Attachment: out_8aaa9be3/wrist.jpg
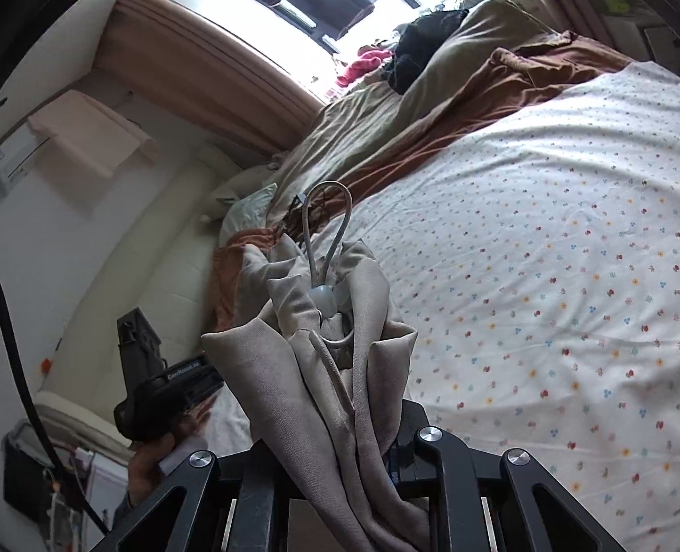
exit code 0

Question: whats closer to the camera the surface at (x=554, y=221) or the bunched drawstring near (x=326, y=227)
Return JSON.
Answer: {"value": "surface at (x=554, y=221)"}

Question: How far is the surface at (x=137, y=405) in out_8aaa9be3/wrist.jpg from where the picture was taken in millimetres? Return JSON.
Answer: {"value_mm": 205}

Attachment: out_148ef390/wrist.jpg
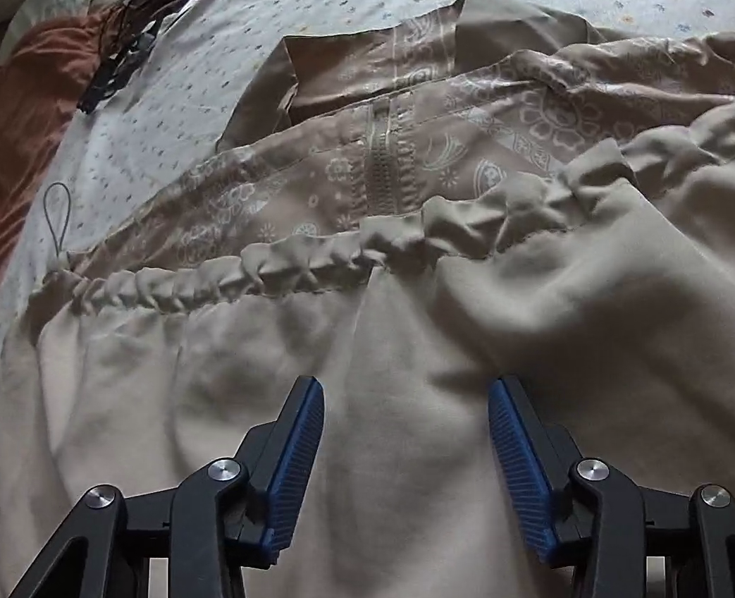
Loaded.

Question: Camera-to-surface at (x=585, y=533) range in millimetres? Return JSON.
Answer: {"value_mm": 61}

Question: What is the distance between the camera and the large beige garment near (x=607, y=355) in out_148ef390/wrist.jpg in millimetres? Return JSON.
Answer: {"value_mm": 94}

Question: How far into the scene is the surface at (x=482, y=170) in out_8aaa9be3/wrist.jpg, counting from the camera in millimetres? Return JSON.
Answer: {"value_mm": 442}

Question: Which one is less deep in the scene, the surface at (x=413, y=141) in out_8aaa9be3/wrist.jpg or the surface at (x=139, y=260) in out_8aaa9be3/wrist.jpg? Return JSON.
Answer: {"value": "surface at (x=413, y=141) in out_8aaa9be3/wrist.jpg"}

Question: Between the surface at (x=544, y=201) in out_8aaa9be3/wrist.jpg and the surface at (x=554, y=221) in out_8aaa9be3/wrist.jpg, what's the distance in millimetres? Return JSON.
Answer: {"value_mm": 43}

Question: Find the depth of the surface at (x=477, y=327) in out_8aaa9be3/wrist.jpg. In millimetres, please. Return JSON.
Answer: {"value_mm": 278}

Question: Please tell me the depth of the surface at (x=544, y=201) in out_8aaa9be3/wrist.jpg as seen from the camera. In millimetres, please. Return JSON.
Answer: {"value_mm": 299}

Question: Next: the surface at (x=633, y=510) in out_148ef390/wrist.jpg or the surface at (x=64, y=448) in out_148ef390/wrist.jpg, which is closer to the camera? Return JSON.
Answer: {"value": "surface at (x=633, y=510) in out_148ef390/wrist.jpg"}

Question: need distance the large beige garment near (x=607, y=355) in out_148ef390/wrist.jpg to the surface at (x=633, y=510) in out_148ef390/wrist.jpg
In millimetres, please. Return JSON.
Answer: {"value_mm": 43}

